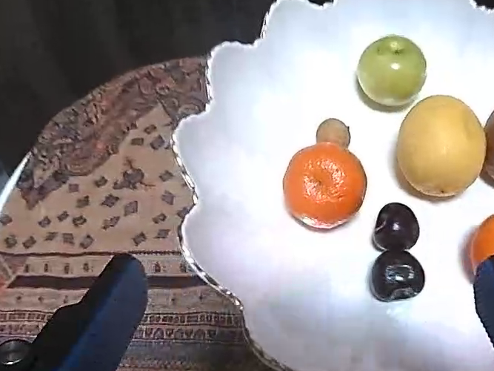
If you stood opposite the camera facing the lens, which side is the lemon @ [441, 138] on, right or left?
[1] right
[2] left
2

Does the lemon come before or after the image centre in a right-to-left scan?
[1] before
[2] after
1

